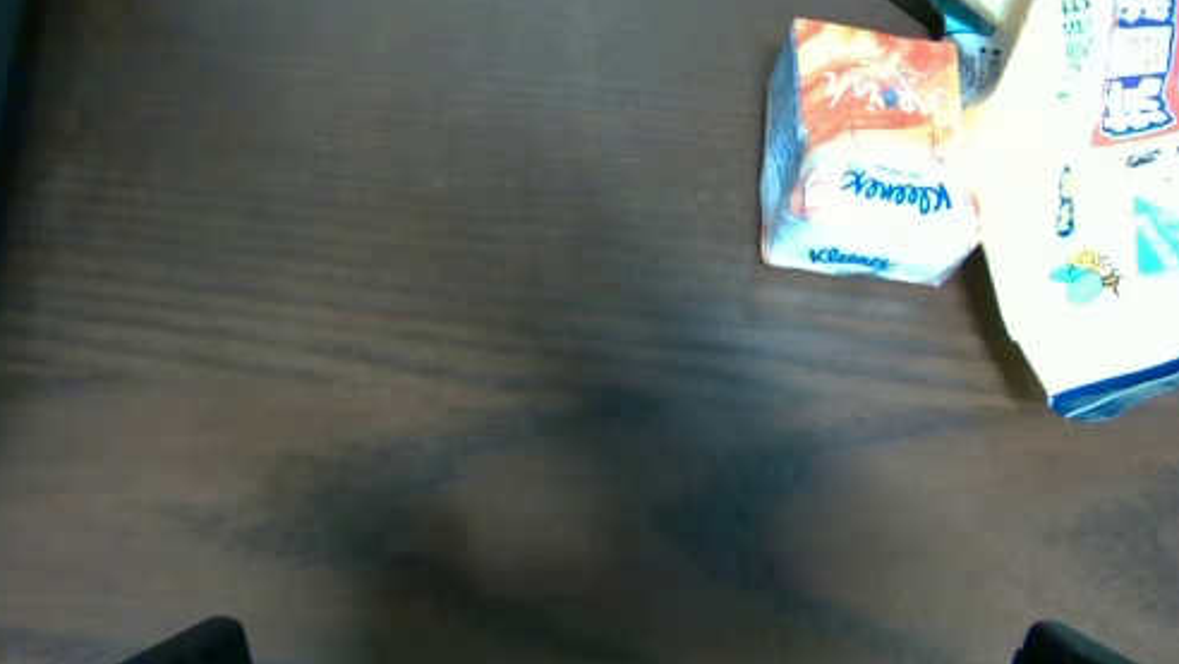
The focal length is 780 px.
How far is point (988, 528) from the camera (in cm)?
19.8
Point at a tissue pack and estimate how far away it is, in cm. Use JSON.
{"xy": [873, 154], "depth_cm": 20.4}
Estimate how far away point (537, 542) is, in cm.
18.9
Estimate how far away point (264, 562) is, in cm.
18.3
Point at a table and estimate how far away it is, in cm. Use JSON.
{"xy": [454, 437], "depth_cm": 19.8}
